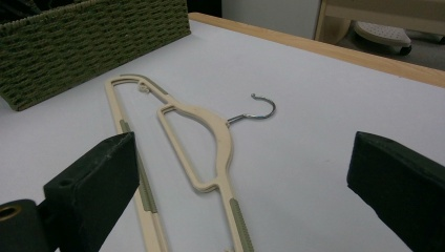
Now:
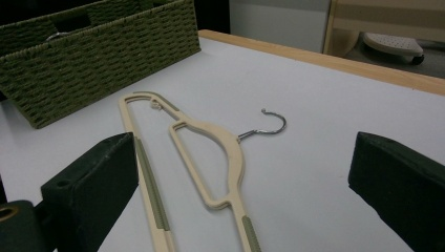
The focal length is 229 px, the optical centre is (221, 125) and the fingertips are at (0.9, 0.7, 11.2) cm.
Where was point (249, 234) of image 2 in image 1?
[236, 216]
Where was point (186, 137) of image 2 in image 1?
[174, 120]
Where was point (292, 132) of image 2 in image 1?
[281, 118]
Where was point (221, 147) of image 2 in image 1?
[210, 131]
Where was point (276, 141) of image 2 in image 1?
[265, 125]
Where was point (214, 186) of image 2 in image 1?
[202, 169]
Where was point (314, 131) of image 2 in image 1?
[303, 117]
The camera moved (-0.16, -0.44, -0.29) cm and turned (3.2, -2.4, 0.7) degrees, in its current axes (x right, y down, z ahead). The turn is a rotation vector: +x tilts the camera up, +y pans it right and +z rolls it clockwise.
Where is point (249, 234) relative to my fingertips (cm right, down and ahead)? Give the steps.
Same point in image 1: (236, 216)
Lens distortion: small
Corrected for the turn = (236, 216) rotated by (-3.2, 2.4, -0.7) degrees = (247, 231)
Shift in y = 231 - 234 = -3 px, too small to triangulate
Depth: about 20.3 cm
Right of the camera = (x - centre x) * depth / focal length = (249 - 221) * 20.3 / 229 = 2.5 cm
Down from the camera = (y - centre y) * depth / focal length = (234 - 125) * 20.3 / 229 = 9.7 cm
Offset = (right, down, depth) - fingertips = (2.5, 9.7, 20.3) - (0.9, 0.7, 11.2) = (1.6, 9.0, 9.1) cm
If I closed now, would that point be between the fingertips? no
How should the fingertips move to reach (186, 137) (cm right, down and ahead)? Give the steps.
Same point in image 1: (174, 120)
Lens distortion: small
Corrected for the turn = (174, 120) rotated by (-3.2, 2.4, -0.7) degrees = (184, 133)
Shift in y = 133 - 137 = -4 px, too small to triangulate
Depth: about 32.4 cm
Right of the camera: about -5.1 cm
Down from the camera: about 1.6 cm
Offset = (right, down, depth) - fingertips = (-5.1, 1.6, 32.4) - (0.9, 0.7, 11.2) = (-6.0, 0.9, 21.2) cm
If I closed now, would that point be between the fingertips? no
